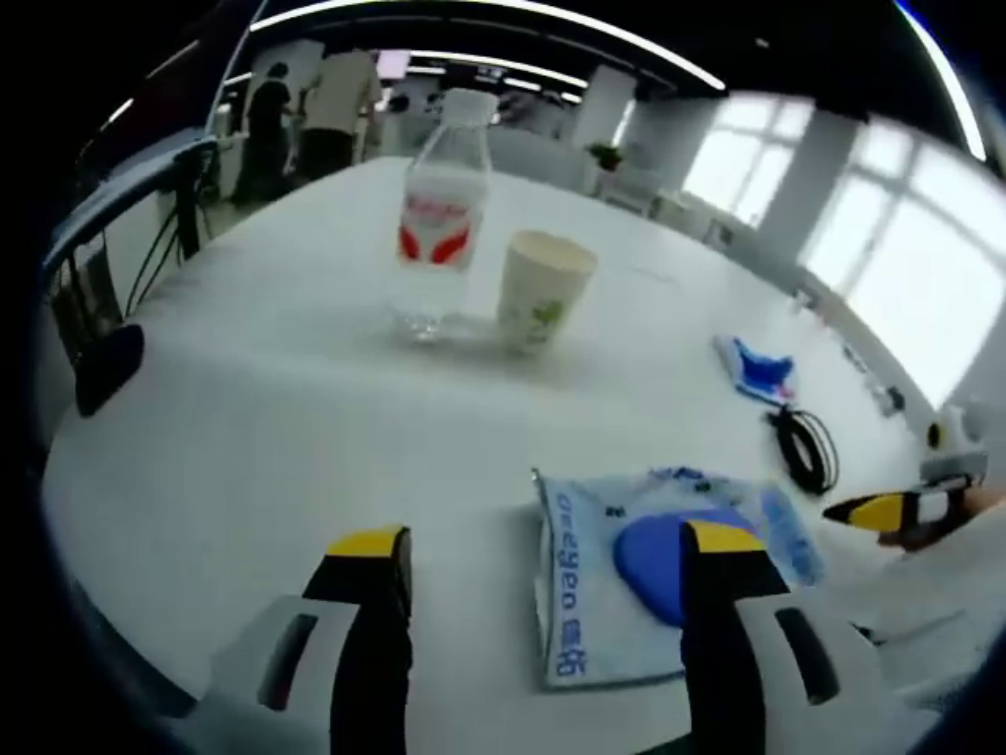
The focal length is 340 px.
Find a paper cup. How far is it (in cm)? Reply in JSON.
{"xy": [543, 291], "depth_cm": 21.8}
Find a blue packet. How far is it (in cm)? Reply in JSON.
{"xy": [755, 370], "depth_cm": 36.0}
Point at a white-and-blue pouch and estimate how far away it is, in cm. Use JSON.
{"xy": [660, 574], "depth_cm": 14.9}
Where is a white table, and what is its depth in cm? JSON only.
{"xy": [283, 441], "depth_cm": 14.7}
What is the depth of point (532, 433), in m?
0.210
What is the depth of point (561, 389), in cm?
24.8
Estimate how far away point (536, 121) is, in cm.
194.7
